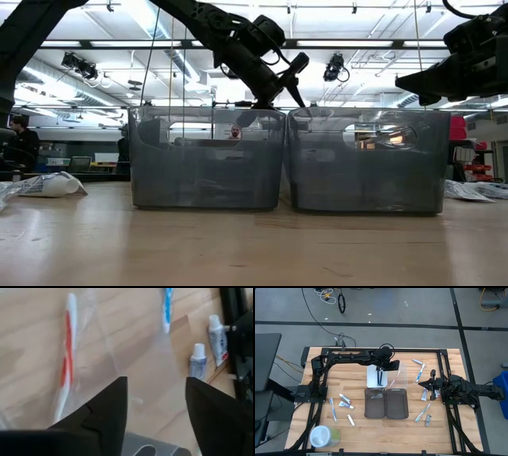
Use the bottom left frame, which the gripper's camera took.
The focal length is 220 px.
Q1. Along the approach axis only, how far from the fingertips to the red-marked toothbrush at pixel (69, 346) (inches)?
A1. 4.2in

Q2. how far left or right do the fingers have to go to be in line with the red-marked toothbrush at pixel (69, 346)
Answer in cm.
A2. 7.7cm left

